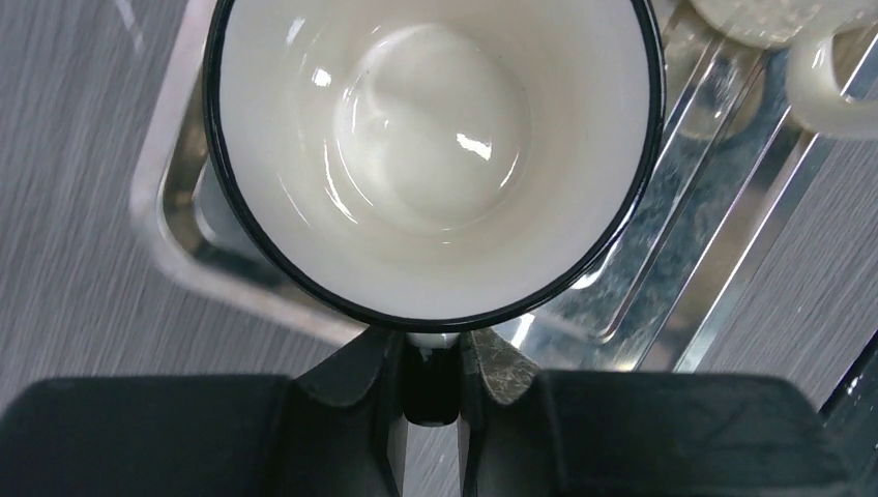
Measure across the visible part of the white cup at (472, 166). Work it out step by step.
Actual size ≈ 8.4 cm
Edges: (215, 166), (652, 166)
Size in the image = 652 - 215 = 437 px
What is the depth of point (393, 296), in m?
0.094
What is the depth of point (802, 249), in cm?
21.4
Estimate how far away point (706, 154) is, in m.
0.198
